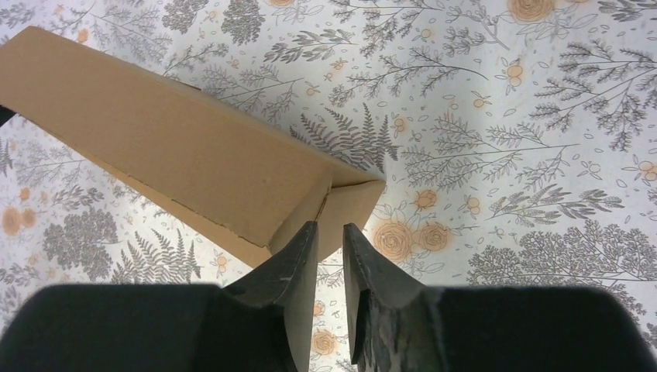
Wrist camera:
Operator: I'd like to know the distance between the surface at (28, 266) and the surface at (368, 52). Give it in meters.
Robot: ~0.611 meters
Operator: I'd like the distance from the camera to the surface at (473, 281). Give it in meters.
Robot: ~0.330 meters
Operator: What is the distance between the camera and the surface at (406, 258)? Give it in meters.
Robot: ~0.349 meters
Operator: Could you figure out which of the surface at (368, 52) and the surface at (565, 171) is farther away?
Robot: The surface at (368, 52)
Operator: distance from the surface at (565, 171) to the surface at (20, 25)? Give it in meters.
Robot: ~0.778 meters
